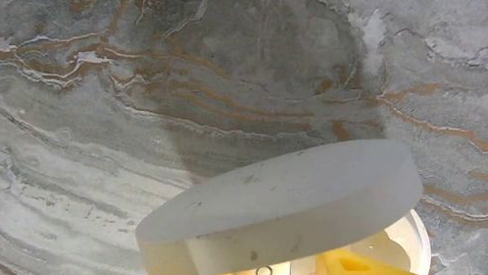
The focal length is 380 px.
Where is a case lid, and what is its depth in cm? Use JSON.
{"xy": [310, 201], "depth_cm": 6.3}
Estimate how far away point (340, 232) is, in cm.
6.0
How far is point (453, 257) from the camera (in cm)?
11.0
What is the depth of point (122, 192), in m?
0.125
